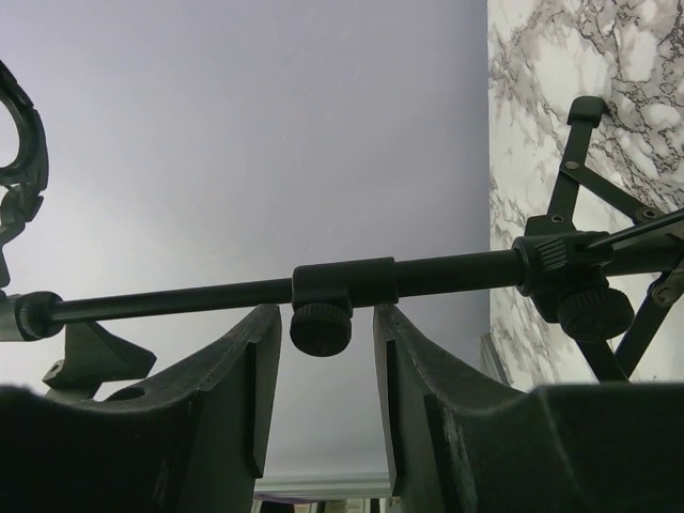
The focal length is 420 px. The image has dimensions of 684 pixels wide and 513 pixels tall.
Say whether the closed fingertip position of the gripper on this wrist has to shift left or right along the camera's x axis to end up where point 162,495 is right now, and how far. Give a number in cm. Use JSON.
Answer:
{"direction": "left", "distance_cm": 1.9}

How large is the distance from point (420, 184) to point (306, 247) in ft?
0.60

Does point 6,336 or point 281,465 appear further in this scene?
point 281,465

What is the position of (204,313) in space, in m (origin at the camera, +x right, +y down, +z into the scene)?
(-0.222, 0.087, 0.663)

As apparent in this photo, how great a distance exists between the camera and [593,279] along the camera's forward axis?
14.0cm

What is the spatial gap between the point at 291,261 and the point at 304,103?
0.22m

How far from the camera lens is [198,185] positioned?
1.907 ft

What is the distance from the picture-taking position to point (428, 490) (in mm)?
66

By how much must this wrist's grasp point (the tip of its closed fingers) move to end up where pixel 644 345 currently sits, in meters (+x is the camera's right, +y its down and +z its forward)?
(0.124, 0.014, 0.013)

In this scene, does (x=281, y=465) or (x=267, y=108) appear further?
(x=281, y=465)

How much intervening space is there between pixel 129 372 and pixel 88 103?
16.04 inches

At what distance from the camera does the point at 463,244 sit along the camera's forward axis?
1.908 ft

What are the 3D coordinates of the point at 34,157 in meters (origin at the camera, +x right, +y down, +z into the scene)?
(-0.147, -0.048, 0.196)

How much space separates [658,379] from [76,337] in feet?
1.18

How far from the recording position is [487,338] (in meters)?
0.63

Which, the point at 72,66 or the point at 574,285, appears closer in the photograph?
the point at 574,285

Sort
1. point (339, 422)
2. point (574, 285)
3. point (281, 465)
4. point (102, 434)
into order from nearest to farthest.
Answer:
1. point (102, 434)
2. point (574, 285)
3. point (339, 422)
4. point (281, 465)

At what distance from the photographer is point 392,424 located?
3.75 inches

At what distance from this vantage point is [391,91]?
0.51 meters

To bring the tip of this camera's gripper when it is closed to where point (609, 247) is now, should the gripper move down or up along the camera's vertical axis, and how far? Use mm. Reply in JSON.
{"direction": "up", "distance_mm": 23}

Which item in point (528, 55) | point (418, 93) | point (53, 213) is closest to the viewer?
point (528, 55)

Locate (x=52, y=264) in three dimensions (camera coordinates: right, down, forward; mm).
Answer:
(-458, 9, 650)

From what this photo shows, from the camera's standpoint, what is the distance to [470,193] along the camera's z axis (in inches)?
21.68

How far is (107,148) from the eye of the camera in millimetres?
570

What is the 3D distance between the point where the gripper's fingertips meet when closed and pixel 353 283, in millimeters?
17

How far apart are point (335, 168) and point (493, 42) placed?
23.4 centimetres

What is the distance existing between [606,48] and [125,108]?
1.800 ft
